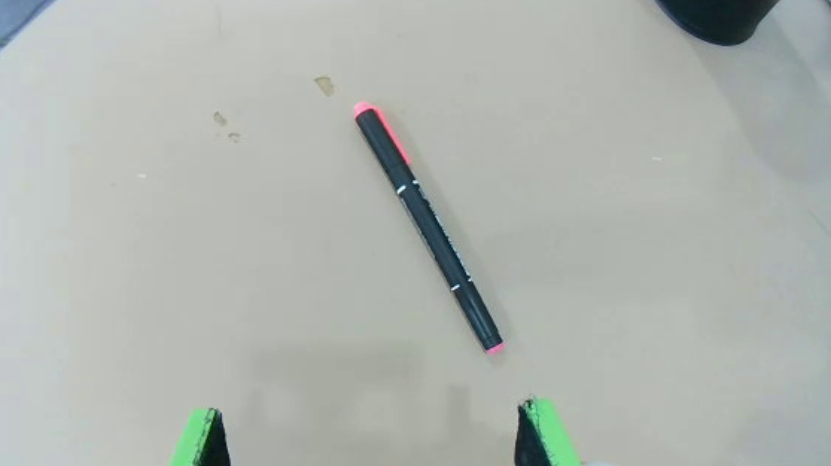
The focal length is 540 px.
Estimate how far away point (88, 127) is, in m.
0.286
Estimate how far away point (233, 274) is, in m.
0.263
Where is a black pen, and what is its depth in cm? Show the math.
Location: (428, 228)
Edge pixels: (361, 103), (499, 349)
Apparent size = sqrt((499 - 361)**2 + (349 - 103)**2) = 282 px
Actual size ~ 13.6 cm
Depth = focal length * actual size / apparent size = 540 * 13.6 / 282 = 26.0 cm
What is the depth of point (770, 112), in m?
0.229
